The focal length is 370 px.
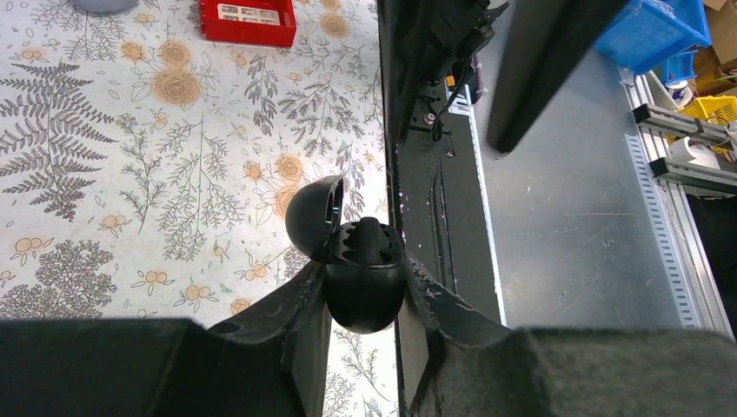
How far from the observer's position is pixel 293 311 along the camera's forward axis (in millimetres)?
84

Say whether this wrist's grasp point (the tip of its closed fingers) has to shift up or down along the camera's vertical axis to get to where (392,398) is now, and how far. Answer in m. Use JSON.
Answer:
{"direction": "down", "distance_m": 0.165}

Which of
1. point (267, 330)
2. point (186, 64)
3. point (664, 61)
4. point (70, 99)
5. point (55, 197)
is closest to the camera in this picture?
point (267, 330)

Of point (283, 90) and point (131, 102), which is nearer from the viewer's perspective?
point (131, 102)

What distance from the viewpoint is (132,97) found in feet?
1.198

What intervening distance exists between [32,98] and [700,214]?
99.4cm

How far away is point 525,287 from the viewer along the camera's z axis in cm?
46.8

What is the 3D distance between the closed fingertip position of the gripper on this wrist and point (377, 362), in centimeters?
25.9

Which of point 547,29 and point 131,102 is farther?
point 131,102

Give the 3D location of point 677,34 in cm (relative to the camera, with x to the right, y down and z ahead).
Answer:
(54.0, -31.3, 65.0)

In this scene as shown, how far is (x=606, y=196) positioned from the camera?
0.588 metres

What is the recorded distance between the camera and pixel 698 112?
86.85 inches

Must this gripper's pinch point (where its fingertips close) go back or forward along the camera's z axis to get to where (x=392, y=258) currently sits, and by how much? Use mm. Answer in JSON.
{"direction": "back", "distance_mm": 38}

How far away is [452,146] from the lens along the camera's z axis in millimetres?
497

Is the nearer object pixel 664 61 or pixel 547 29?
pixel 547 29

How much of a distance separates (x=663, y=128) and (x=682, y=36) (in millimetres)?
159

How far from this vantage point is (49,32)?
0.355 meters

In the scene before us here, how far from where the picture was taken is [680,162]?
0.663 m

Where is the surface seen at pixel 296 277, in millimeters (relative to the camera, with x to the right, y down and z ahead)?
(-22, 19, 111)

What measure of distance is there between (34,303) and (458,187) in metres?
0.431

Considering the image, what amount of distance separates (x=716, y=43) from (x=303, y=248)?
3521mm

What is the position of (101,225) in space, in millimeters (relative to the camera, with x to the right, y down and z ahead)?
(-233, 11, 321)

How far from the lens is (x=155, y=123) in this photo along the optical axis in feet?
1.197

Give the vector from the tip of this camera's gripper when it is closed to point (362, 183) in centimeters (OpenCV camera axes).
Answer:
(-0.6, -5.2, 28.2)

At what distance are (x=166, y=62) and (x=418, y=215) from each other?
1.053 ft

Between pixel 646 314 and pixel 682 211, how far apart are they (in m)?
0.246

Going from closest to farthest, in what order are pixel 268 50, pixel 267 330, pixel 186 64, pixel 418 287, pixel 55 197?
pixel 267 330
pixel 418 287
pixel 55 197
pixel 186 64
pixel 268 50
